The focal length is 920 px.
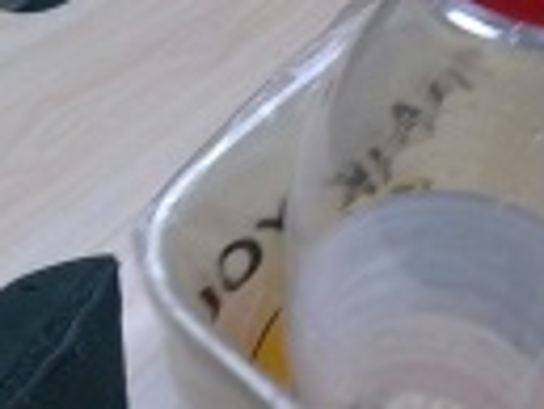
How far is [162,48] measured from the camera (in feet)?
1.37

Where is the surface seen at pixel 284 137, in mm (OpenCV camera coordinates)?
(3, -13, 189)

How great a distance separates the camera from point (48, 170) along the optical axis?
0.37 m

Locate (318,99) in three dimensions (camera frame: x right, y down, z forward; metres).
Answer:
(0.010, -0.021, 0.191)

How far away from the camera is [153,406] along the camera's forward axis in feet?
0.98

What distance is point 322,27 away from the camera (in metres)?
0.43

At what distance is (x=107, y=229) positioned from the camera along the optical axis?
1.143 feet

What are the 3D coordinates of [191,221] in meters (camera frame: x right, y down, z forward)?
(-0.014, 0.003, 0.172)

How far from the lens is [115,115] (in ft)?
1.28

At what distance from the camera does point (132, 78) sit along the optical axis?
1.329 ft

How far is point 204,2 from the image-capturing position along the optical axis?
1.451 ft

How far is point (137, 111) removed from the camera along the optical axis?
15.38 inches
